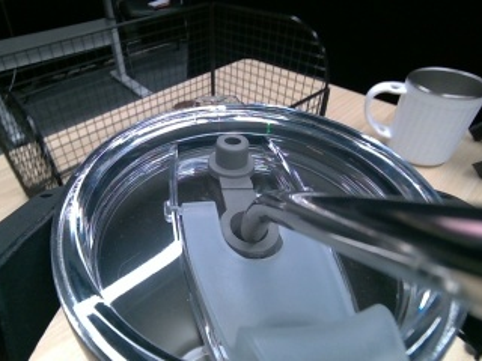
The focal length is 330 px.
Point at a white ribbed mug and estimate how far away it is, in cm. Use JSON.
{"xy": [422, 131], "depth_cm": 39.3}
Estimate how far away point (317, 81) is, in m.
0.640
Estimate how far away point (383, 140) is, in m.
0.464
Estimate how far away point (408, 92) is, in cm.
38.9
